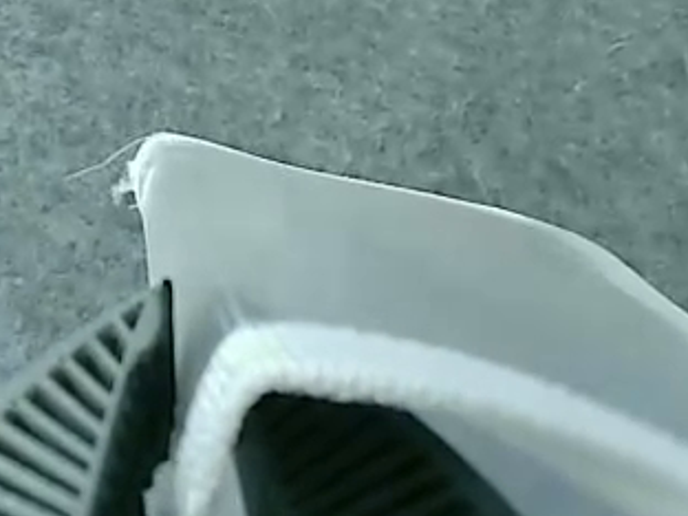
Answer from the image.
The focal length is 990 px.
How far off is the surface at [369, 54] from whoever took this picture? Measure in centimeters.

It's 36.0 cm away.

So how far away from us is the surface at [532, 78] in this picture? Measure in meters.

Maybe 0.371 m.

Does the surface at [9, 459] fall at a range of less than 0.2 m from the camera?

Yep.

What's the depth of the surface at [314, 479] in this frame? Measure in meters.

0.106 m or so.

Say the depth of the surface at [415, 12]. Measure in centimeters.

37.1 cm.

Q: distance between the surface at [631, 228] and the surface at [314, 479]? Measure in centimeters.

I get 27.2 cm.

